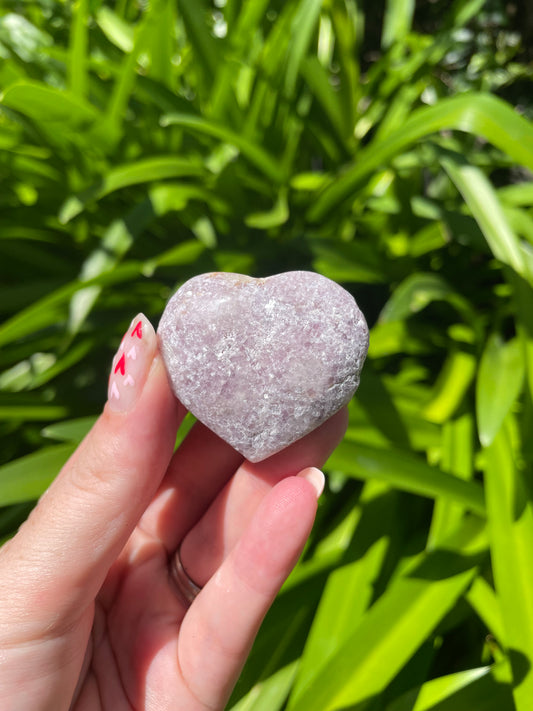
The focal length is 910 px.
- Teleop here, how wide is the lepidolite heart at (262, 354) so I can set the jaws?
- Around 44 mm, I'd say.
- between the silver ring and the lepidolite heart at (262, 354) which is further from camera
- The silver ring, I'd say.
